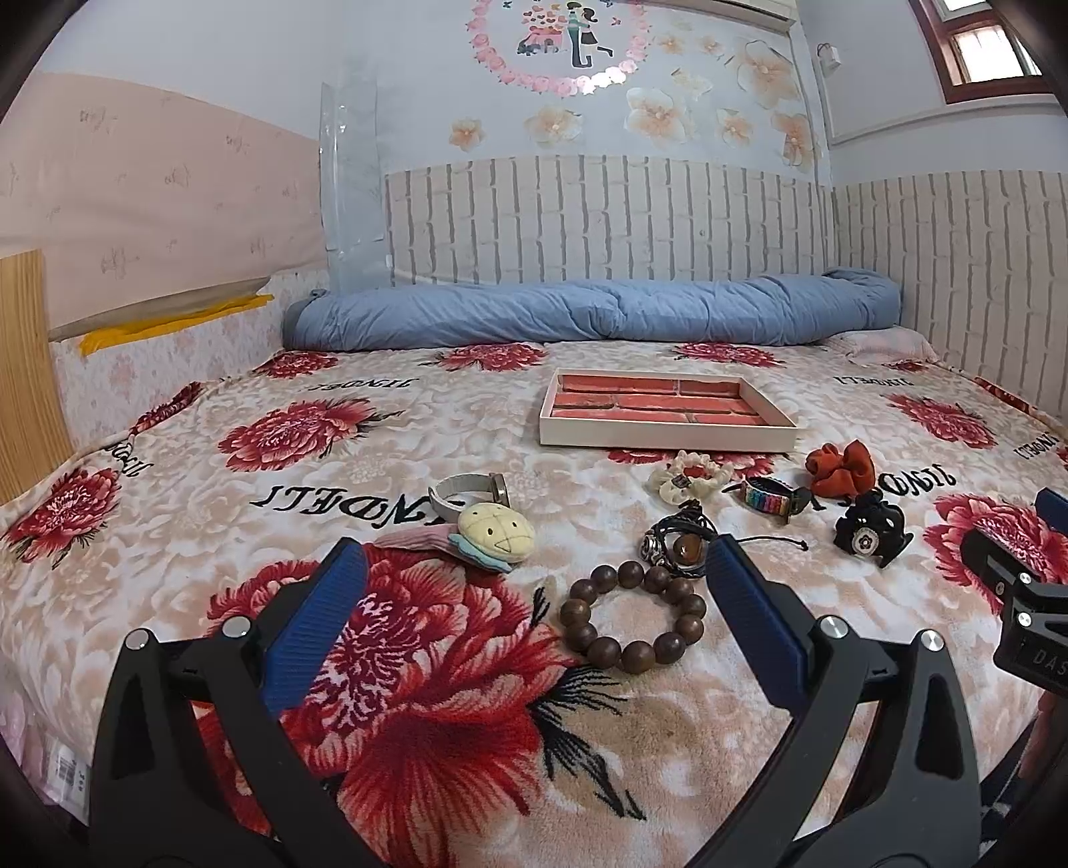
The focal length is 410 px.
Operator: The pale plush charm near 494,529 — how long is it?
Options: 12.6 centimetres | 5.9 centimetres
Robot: 5.9 centimetres
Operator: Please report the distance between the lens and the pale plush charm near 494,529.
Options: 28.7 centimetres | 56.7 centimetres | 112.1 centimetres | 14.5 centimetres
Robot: 28.7 centimetres
